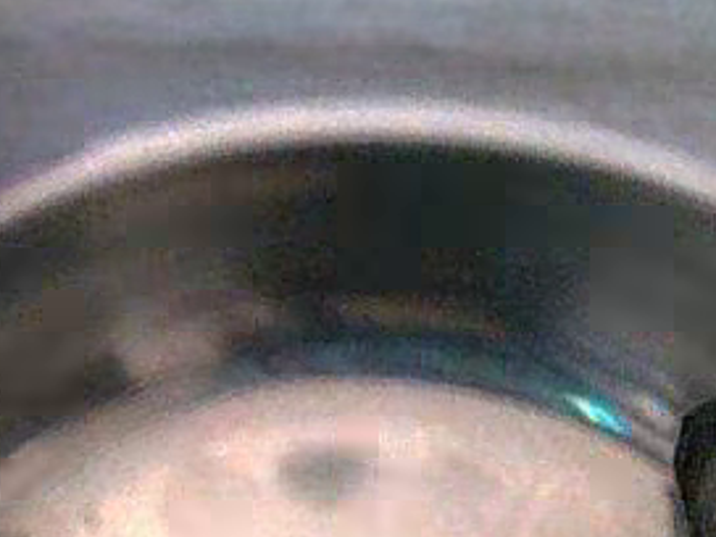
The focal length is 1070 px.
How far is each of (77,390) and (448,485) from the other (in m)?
0.042

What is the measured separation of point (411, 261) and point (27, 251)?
42mm

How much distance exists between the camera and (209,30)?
164mm

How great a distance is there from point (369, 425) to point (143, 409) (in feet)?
0.085

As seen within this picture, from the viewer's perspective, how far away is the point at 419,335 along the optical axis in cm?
12.4

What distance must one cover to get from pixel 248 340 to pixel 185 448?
0.048 ft

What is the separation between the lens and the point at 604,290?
4.77 inches

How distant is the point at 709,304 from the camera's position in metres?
0.119

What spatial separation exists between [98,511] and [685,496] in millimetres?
61

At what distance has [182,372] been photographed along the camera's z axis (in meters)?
0.121

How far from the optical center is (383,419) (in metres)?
0.120

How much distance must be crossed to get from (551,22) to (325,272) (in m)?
0.067

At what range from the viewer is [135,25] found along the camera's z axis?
165 mm

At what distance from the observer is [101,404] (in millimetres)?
118

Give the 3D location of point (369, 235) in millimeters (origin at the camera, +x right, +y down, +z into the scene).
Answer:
(1, -4, 121)

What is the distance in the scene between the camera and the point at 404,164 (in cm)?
11.8

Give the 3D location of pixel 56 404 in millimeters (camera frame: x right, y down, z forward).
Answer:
(-34, 15, 116)

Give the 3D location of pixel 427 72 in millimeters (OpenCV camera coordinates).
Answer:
(10, -28, 159)
